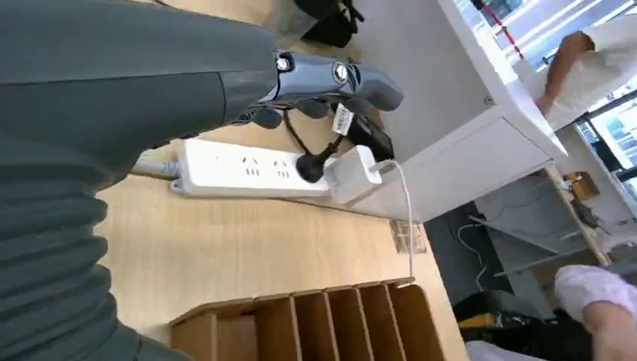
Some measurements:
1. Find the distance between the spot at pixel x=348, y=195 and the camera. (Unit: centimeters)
About 38.3 centimeters.
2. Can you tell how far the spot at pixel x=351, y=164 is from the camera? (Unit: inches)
About 14.8 inches.
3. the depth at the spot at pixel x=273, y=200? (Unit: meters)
About 0.369 meters.
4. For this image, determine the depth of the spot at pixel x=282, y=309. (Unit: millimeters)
About 241 millimeters.
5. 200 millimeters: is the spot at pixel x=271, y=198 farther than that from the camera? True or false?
True.
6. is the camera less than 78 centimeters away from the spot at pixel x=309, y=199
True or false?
True.
